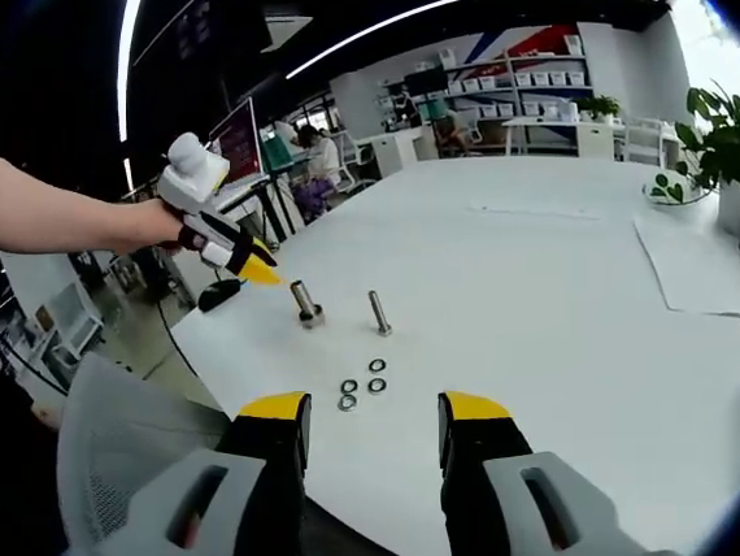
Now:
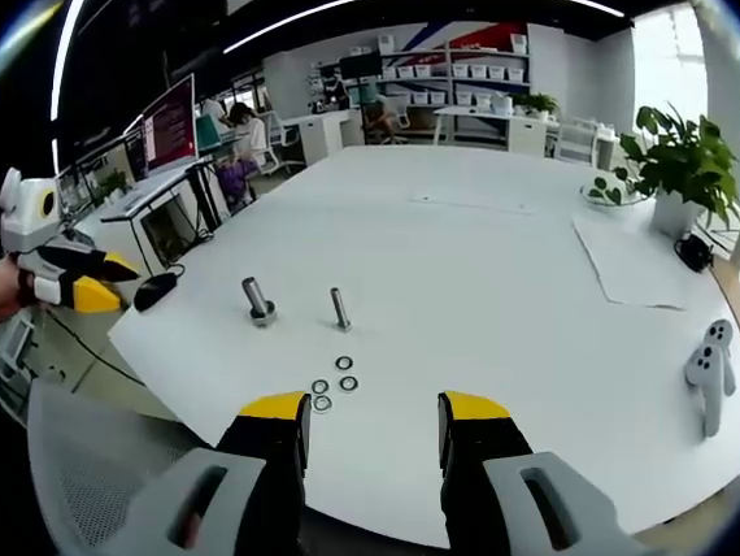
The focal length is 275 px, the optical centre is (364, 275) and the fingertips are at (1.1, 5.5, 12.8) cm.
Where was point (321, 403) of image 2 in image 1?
[347, 401]
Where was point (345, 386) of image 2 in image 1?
[374, 387]
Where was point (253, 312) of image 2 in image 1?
[302, 314]
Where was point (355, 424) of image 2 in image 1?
[378, 426]
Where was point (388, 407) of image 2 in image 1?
[412, 411]
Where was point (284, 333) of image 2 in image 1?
[328, 335]
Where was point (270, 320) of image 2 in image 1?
[317, 322]
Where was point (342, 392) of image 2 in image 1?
[369, 394]
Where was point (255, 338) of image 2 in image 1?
[301, 339]
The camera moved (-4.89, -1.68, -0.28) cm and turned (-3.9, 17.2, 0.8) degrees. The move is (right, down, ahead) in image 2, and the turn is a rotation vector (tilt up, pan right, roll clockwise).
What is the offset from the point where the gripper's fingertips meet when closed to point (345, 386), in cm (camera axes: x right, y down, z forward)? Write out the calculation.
Same point in image 1: (374, 387)
Lens distortion: small
Without the rotation = (374, 387) rotated by (3.9, -17.2, -0.8) degrees = (292, 369)
Disparity in x = 292 - 345 = -53 px
Pixels from centre = 292 - 364 = -72 px
Depth = (focal length * move right - pixels from centre * move ahead) / disparity = (275 * (-4.89) - (-72) * (-0.28)) / (-53) = (-1344.75 - 20.16) / (-53) = -1364.91 / (-53) = 25.8 cm
Right of the camera ≈ -1.9 cm
Down from the camera ≈ 11.1 cm
From the fingertips = (right, down, depth) - fingertips = (-1.9, 11.1, 25.8) - (1.1, 5.5, 12.8) = (-3.0, 5.6, 13.0) cm
Would the fingertips close on that exact spot? no
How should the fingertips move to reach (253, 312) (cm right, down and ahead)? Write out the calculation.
Same point in image 1: (302, 314)
Lens distortion: too large to triangulate
Depth by eye ≈ 34.0 cm
Right of the camera ≈ -14.7 cm
Down from the camera ≈ 4.9 cm
From the fingertips = (right, down, depth) - fingertips = (-14.7, 4.9, 34.0) - (1.1, 5.5, 12.8) = (-15.8, -0.6, 21.2) cm
Would the fingertips close on that exact spot? no
